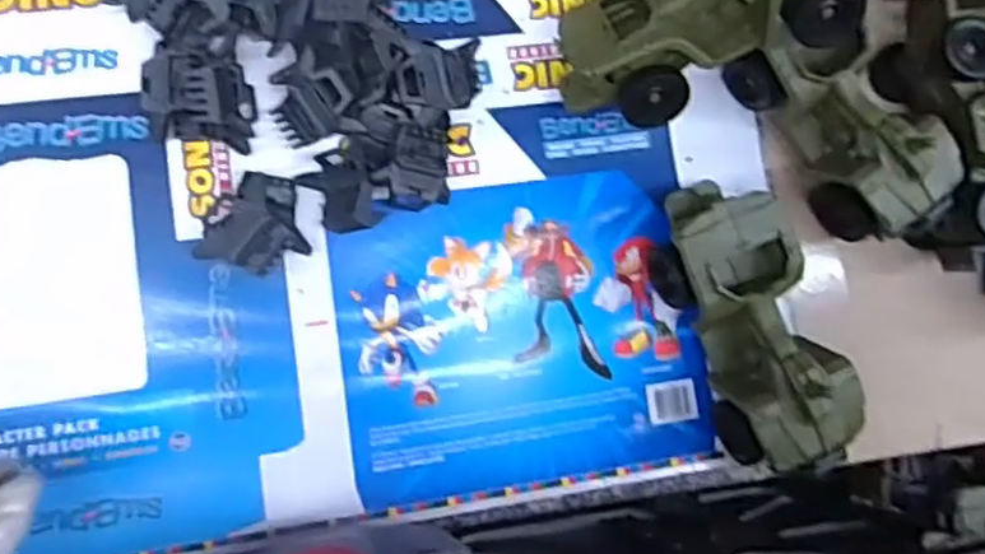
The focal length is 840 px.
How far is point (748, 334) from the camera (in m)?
0.521
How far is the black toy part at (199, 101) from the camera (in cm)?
53.8
